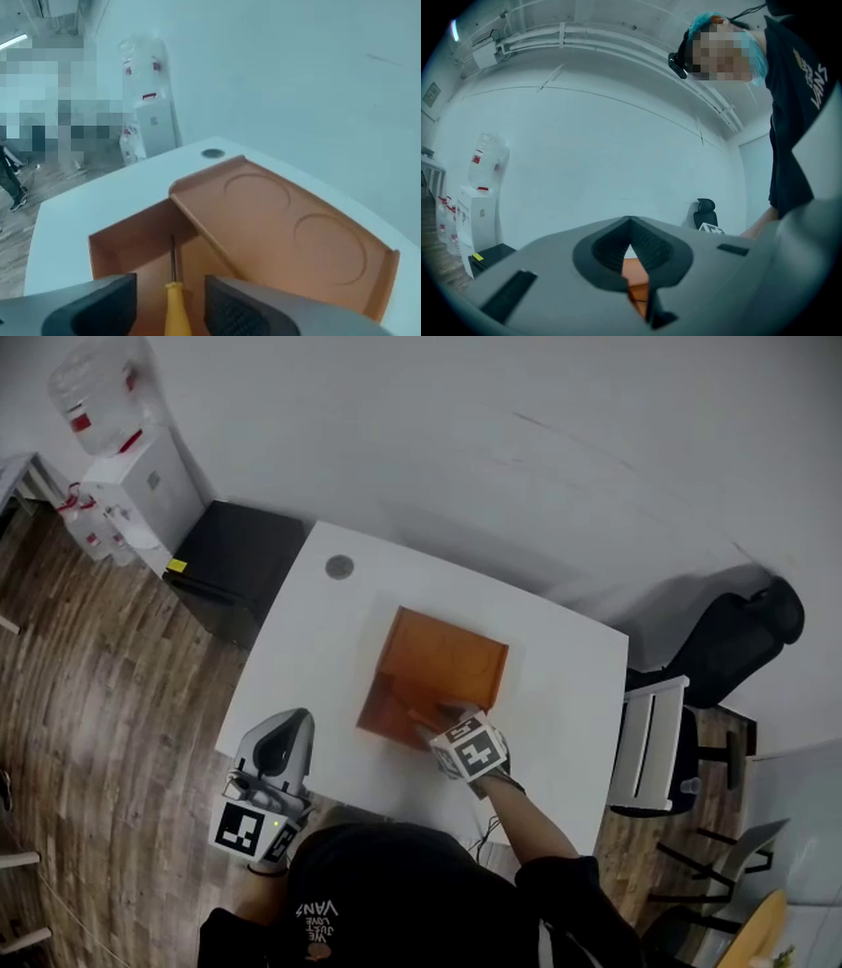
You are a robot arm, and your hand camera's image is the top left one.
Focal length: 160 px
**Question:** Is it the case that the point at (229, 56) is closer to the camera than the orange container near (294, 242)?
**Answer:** No

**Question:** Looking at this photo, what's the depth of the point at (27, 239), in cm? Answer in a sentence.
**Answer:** The camera is 92 cm from the point at (27, 239).

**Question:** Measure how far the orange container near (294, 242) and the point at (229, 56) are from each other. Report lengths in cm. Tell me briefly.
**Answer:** About 81 cm, straight-line.

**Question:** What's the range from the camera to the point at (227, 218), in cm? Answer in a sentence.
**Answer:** That's 18 cm.

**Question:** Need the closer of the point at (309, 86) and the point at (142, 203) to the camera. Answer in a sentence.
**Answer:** That's the point at (142, 203).

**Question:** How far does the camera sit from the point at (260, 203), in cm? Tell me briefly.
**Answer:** 19 cm.

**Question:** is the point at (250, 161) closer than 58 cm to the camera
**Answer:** Yes

